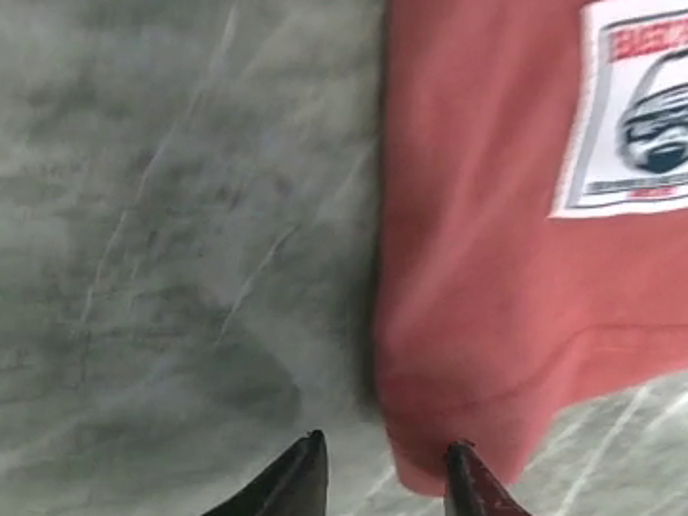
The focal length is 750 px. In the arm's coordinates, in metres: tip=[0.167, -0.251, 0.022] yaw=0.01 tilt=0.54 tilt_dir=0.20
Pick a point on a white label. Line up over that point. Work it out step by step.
White label: at (669, 54)
Spot straight below the gripper: (352, 408)
Offset right in the image: about 0.060 m
Offset up in the image: about 0.066 m
Image right, in the arm's axes = (cos(yaw), sin(yaw)) = (cos(0.01), sin(0.01)) = (1.000, 0.010)
Image up, in the arm's axes = (-sin(yaw), cos(yaw)) = (-0.010, 1.000)
Move = offset right * image right + offset up * image up = 0.060 * (1.000, 0.010) + 0.066 * (-0.010, 1.000) = (0.059, 0.067) m
Goal = tip + move = (0.167, -0.251) + (0.059, 0.067) = (0.226, -0.184) m
Distance to move = sqrt(0.059^2 + 0.067^2) = 0.089 m
Lined up to begin with (within 0.02 m)? 0.089 >= 0.02, so no
